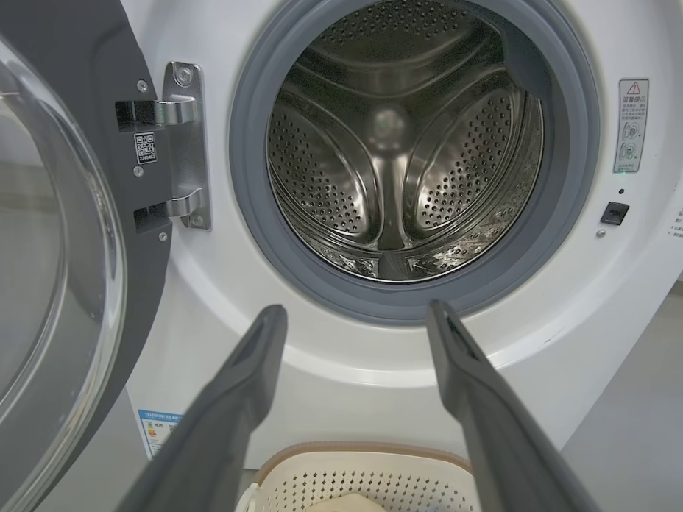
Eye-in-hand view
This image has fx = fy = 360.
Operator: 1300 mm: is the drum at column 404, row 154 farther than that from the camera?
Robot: no
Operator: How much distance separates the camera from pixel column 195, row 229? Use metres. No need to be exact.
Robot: 0.33
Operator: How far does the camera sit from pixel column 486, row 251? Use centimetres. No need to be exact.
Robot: 37
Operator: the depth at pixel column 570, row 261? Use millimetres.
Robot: 338
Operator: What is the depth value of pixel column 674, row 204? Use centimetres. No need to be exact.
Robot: 29
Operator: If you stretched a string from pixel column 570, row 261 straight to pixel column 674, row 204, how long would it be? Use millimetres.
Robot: 96
